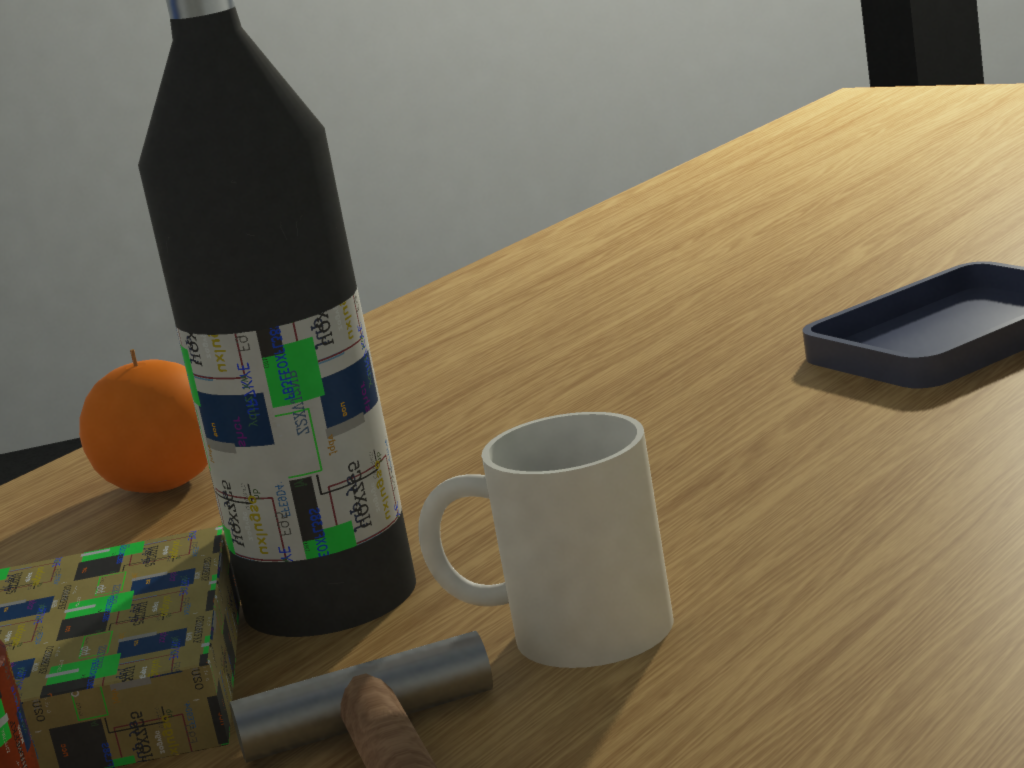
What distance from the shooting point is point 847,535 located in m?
0.923

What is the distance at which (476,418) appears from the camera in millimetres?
1177

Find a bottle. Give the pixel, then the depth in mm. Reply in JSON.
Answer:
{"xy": [272, 334], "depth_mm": 870}

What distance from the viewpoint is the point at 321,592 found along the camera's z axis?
91.0 cm

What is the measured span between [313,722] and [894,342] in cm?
51.5

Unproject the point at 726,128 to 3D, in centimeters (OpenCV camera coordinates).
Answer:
(44.2, -52.7, 392.8)

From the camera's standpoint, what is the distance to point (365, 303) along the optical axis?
3918 mm

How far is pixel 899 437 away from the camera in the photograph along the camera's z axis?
103.1cm

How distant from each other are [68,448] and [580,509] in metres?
3.176

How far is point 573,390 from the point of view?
3.925 ft

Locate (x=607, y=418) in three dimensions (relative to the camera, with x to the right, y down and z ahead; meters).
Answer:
(0.043, 0.016, 0.867)

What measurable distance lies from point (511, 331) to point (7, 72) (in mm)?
2593

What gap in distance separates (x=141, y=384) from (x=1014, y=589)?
0.525 meters

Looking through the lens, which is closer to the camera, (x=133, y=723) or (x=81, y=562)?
(x=133, y=723)

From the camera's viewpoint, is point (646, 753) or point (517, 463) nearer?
point (646, 753)

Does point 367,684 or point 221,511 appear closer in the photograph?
point 367,684

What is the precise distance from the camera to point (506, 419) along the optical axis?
116.6cm

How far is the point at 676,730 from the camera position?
0.773 m

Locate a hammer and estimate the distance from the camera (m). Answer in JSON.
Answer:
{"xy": [366, 703], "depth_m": 0.786}
